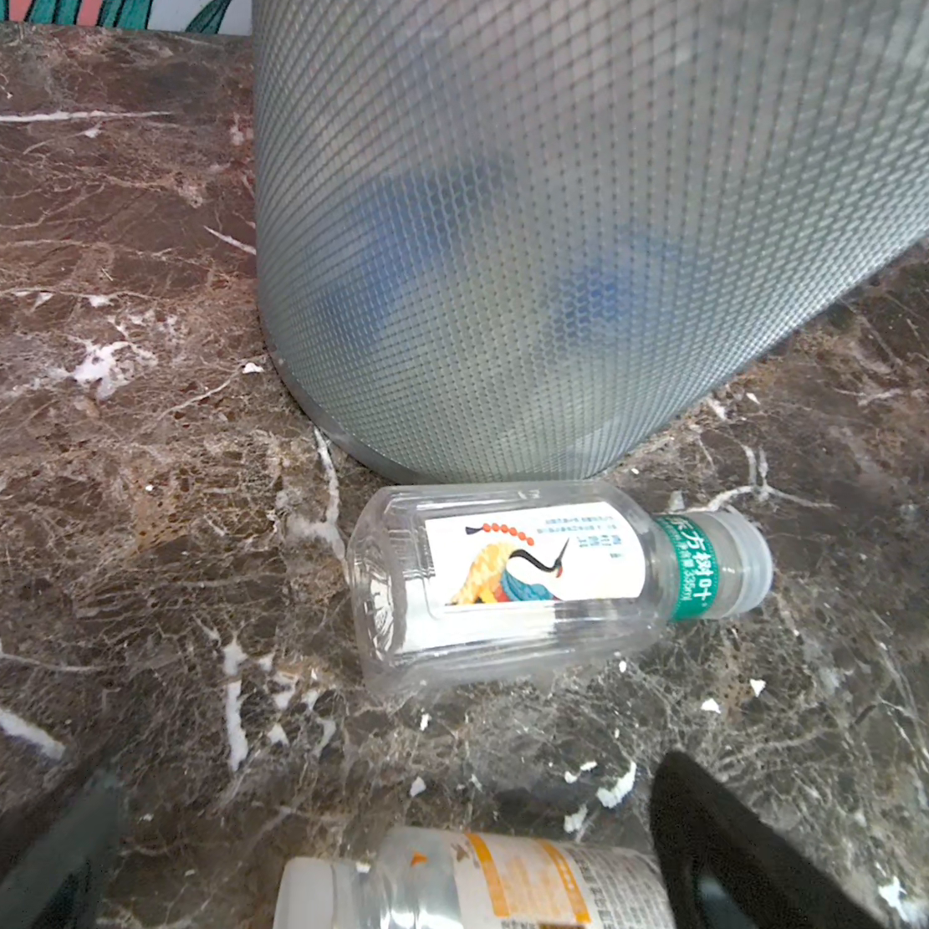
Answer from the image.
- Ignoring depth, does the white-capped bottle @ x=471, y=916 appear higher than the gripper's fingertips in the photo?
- No.
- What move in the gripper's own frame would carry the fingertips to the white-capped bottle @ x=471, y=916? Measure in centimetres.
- Looks like 2.3 centimeters to the right, 6.7 centimeters down and 1.5 centimeters forward.
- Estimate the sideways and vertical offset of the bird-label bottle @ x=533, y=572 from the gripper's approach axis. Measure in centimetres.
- The sideways and vertical offset from the gripper's axis to the bird-label bottle @ x=533, y=572 is 5.0 centimeters to the right and 2.1 centimeters down.
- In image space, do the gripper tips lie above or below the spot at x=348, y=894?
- In the picture, the gripper tips are above the spot at x=348, y=894.
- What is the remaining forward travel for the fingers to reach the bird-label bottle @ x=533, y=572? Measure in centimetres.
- Estimated 8.2 centimeters.
